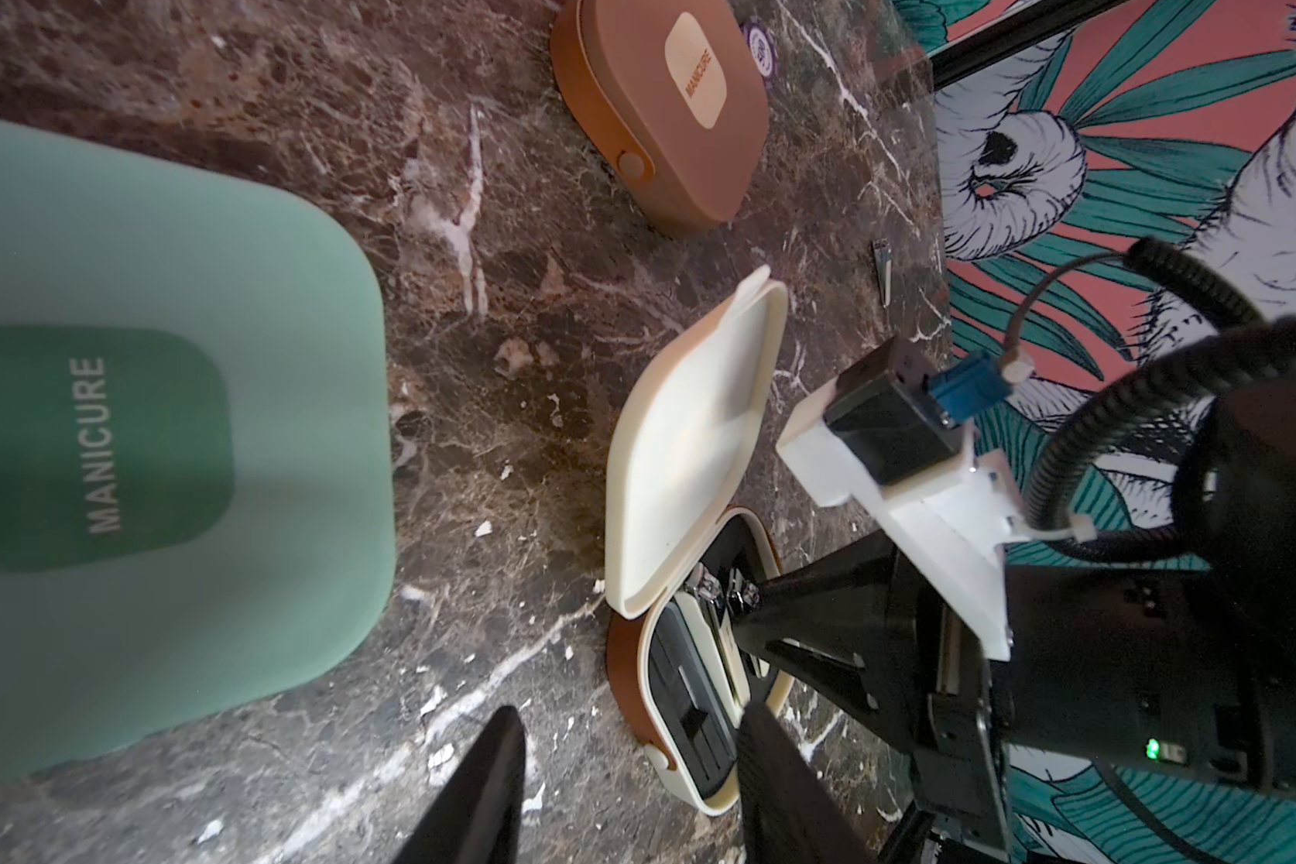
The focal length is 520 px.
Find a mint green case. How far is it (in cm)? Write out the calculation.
Position in the image: (147, 459)
Edge pixels: (145, 157), (145, 734)
Apparent size = 734 − 157 = 577 px
True size ≈ 10.4 cm
Distance = focal length × true size / apparent size = 520 × 10.4 / 577 = 9.4 cm
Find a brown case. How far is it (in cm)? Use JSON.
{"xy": [653, 63], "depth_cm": 21.5}
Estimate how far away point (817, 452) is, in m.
0.168
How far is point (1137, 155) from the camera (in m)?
0.554
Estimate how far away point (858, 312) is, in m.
0.426
